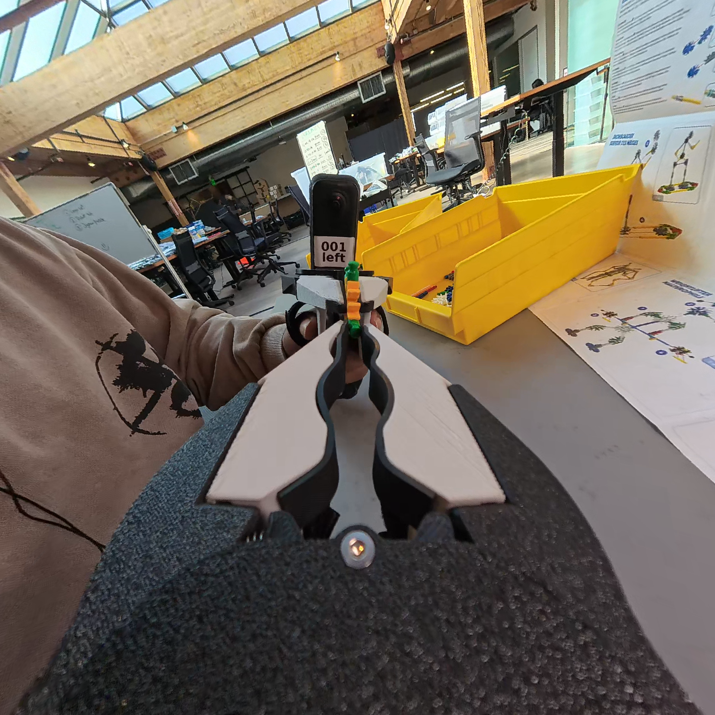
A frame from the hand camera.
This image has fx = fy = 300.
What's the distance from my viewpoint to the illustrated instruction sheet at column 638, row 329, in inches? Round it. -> 11
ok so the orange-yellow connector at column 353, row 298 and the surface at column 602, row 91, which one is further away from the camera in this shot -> surface at column 602, row 91
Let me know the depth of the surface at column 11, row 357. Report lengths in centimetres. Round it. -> 23
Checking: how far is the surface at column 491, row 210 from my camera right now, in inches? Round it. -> 21
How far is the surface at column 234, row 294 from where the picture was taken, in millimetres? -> 4462
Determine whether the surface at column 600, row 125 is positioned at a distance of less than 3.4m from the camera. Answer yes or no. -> no
